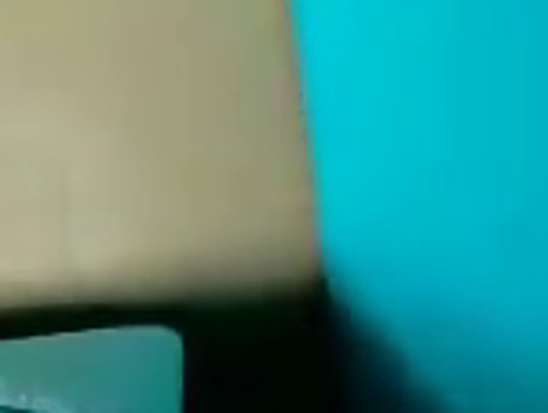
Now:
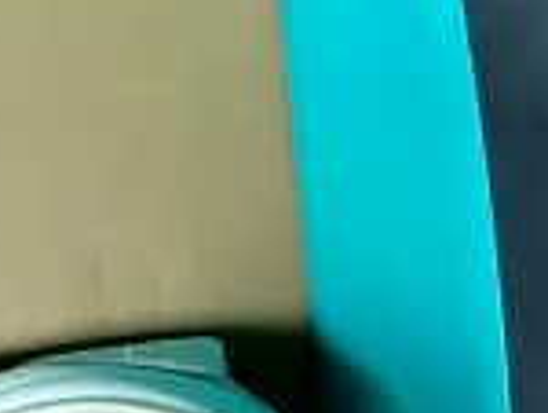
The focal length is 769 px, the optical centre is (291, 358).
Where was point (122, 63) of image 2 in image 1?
out of view
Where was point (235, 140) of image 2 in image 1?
out of view
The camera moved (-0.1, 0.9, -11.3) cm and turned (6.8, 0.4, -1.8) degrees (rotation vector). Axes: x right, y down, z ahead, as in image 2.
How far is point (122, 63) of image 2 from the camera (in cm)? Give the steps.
Match in image 1: out of view, so can't triangulate
Depth by eye ≈ 27.3 cm
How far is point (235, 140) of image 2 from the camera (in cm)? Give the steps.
Match in image 1: out of view, so can't triangulate
Depth by eye ≈ 28.6 cm
